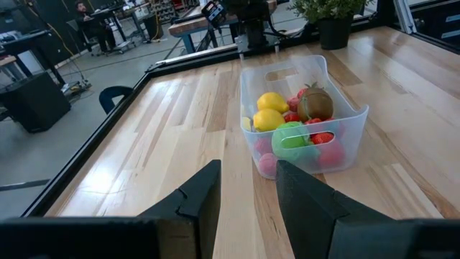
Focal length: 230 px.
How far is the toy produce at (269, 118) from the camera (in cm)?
33.3
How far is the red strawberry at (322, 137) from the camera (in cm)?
25.0
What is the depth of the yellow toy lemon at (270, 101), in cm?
37.3
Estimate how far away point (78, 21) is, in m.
4.01
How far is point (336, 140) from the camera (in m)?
0.25
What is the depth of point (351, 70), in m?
0.47
